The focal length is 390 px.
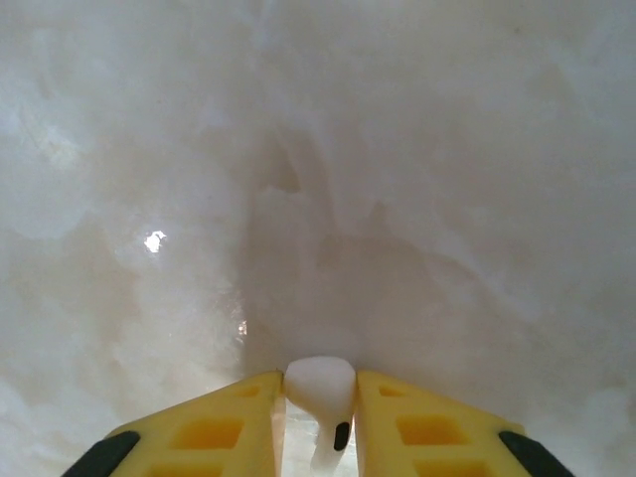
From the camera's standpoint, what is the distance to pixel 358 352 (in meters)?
0.091

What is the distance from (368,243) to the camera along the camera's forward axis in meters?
0.085

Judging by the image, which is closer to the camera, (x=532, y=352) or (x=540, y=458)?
(x=540, y=458)

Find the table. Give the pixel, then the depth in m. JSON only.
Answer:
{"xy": [417, 149], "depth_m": 0.079}

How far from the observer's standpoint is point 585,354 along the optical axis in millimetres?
83

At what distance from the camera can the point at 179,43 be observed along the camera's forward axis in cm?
8.2

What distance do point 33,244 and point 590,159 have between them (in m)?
0.129

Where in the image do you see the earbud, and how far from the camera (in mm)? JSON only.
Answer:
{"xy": [323, 407], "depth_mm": 88}

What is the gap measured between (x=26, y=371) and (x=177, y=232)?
0.065 metres

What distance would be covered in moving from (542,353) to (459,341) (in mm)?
18

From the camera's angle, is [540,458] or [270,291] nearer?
[540,458]

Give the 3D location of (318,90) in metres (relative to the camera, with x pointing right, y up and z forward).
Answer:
(0.000, 0.031, 0.079)

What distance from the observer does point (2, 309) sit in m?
0.106

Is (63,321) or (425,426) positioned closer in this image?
(425,426)

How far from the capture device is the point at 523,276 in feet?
0.267

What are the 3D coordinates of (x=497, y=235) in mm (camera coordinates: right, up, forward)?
(37, 2, 80)

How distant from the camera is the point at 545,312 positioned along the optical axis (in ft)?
0.270

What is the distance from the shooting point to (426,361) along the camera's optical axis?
89 mm

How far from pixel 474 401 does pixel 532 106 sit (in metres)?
0.065
